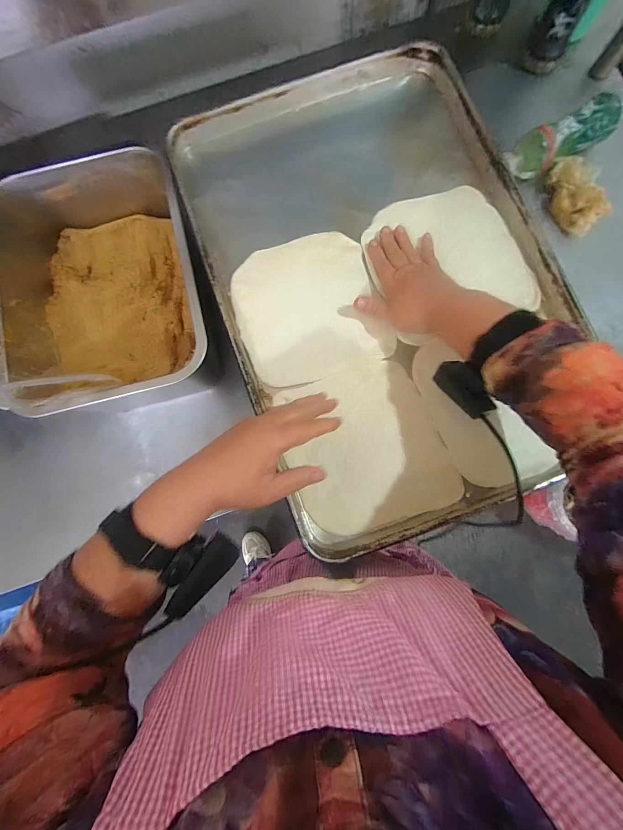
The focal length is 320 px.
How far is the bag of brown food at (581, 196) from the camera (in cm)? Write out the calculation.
Edge pixels: (554, 162), (591, 228)
Real span ≈ 13.0 cm
Span in pixels = √((591 - 554)² + (228 - 162)²) = 76 px
Depth = focal length × real span / span in pixels = 320 × 13.0 / 76 = 54.7 cm
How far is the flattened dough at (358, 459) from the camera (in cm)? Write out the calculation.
Edge pixels: (297, 497), (447, 449)
Real span ≈ 19.1 cm
Span in pixels = √((447 - 297)² + (497 - 449)²) = 157 px
Depth = focal length × real span / span in pixels = 320 × 19.1 / 157 = 38.9 cm
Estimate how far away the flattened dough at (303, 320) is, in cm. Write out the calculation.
Edge pixels: (237, 330), (370, 285)
Real span ≈ 18.0 cm
Span in pixels = √((370 - 237)² + (330 - 285)²) = 140 px
Depth = focal length × real span / span in pixels = 320 × 18.0 / 140 = 41.1 cm
